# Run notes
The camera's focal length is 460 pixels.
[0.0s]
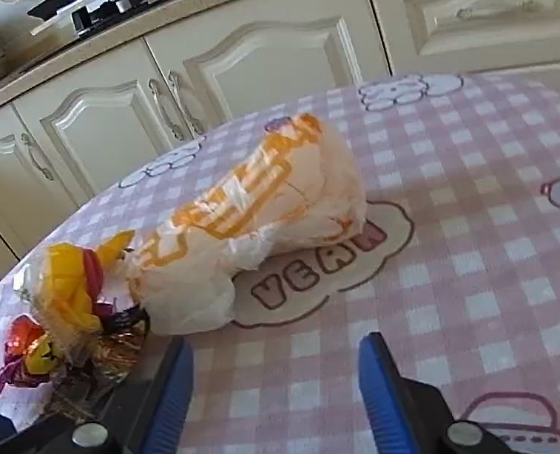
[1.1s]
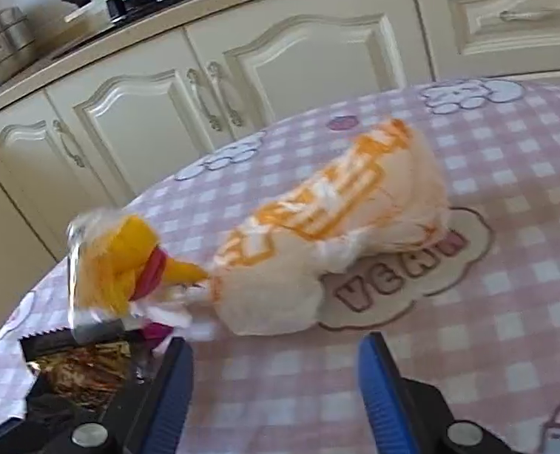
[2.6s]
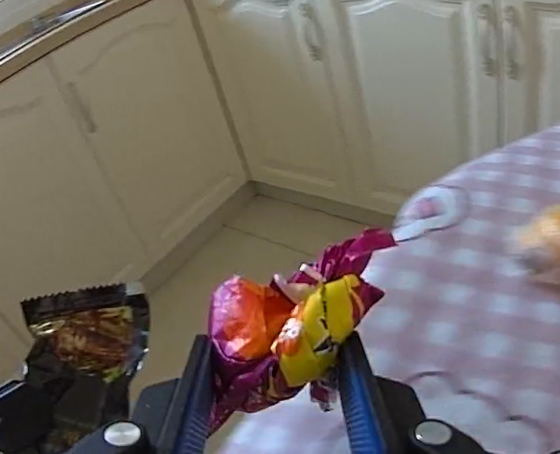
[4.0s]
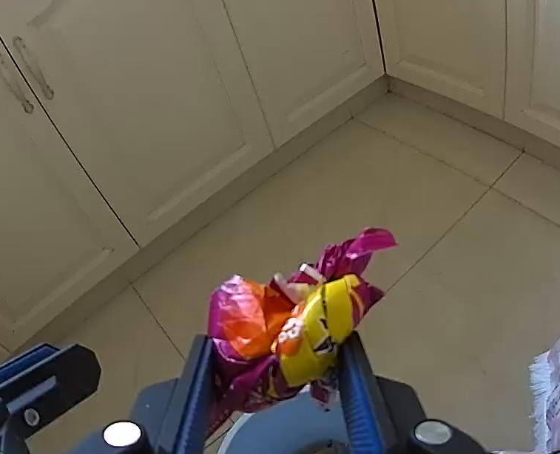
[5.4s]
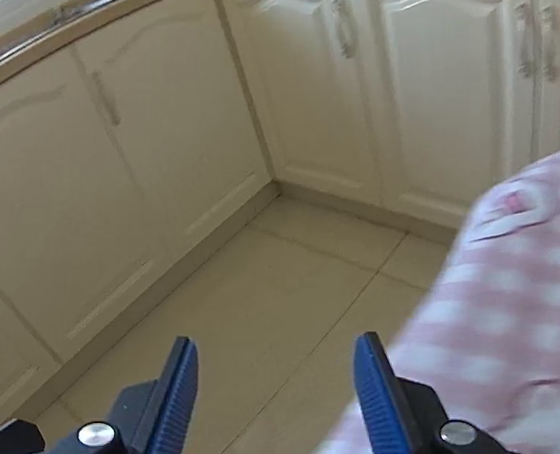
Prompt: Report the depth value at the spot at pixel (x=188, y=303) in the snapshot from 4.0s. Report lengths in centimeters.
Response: Around 103.4 cm.

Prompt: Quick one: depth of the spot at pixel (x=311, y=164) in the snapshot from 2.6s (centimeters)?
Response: Close to 129.4 cm.

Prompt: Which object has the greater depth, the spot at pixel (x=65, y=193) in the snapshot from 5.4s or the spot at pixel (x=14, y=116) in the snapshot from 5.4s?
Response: That would be the spot at pixel (x=65, y=193) in the snapshot from 5.4s.

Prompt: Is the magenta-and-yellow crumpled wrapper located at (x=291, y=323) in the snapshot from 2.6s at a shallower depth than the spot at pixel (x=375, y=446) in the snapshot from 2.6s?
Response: No

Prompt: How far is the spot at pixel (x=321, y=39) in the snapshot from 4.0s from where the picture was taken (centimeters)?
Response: The spot at pixel (x=321, y=39) in the snapshot from 4.0s sits about 110.2 cm away.

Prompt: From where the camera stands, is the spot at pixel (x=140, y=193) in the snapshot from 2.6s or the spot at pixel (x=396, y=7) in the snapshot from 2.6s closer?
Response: The spot at pixel (x=396, y=7) in the snapshot from 2.6s, I think.

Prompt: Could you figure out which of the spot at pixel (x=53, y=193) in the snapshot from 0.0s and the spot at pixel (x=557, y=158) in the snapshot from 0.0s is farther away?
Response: The spot at pixel (x=53, y=193) in the snapshot from 0.0s, by depth.

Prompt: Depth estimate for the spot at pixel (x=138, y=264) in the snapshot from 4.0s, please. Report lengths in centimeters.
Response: About 110.4 cm.

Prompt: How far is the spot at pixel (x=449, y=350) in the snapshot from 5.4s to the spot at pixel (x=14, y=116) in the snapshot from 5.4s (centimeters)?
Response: The distance is about 94.1 cm.

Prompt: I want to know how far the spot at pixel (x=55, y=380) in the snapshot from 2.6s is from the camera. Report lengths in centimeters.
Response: It's 14.2 cm away.

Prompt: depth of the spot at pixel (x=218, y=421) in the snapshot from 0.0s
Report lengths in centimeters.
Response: Around 16.7 cm.

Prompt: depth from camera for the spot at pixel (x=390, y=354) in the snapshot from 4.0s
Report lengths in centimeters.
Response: About 82.9 cm from the camera.

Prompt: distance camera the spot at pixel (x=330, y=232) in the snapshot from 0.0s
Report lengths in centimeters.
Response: Approximately 21.0 cm.

